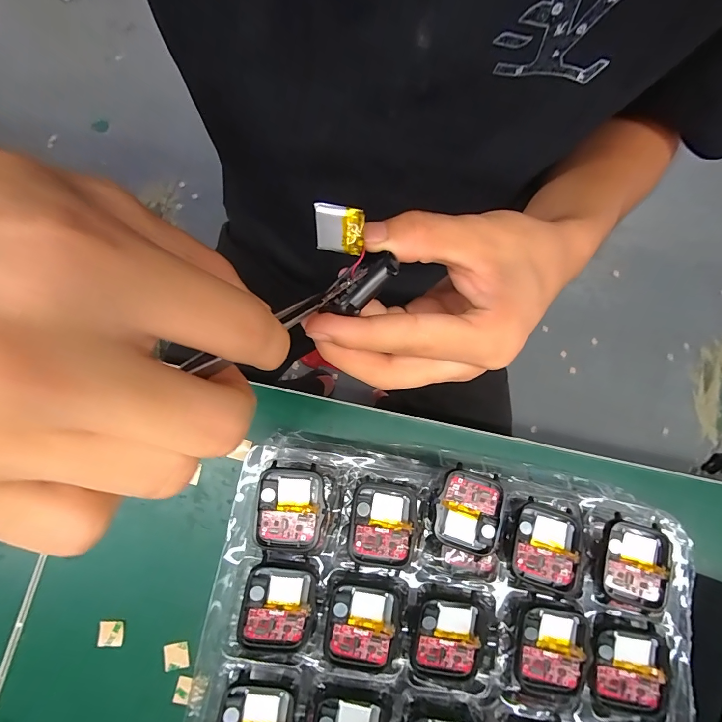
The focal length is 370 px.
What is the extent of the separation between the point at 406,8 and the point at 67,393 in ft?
0.827

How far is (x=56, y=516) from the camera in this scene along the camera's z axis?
0.089 metres

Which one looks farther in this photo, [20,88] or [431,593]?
[20,88]

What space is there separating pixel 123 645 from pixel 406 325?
27.8 centimetres

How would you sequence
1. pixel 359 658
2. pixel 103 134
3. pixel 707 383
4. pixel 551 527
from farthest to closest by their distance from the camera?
1. pixel 103 134
2. pixel 707 383
3. pixel 551 527
4. pixel 359 658

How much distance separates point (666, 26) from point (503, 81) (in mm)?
79

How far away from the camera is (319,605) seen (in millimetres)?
190

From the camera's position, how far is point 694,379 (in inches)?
38.40

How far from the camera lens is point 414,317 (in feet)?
0.506

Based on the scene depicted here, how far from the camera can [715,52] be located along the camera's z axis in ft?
0.737

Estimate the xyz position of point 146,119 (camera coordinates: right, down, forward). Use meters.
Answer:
(-0.664, -0.739, 1.157)

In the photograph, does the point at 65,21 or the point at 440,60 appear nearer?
the point at 440,60

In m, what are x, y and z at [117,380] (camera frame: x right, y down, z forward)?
(-0.054, 0.005, 0.081)

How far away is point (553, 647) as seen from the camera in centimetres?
19.3

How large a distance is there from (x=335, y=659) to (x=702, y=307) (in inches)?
51.00

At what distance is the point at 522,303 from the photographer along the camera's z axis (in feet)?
0.555

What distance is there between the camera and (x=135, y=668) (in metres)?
0.227

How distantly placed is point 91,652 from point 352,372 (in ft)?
0.844

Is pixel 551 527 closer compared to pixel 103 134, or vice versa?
pixel 551 527

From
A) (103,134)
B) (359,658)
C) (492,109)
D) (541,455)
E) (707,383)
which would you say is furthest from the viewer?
(103,134)

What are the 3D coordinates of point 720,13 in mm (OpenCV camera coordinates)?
(175, -169, 192)

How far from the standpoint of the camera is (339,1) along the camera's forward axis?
206 mm

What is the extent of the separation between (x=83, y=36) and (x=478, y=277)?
68.64 inches
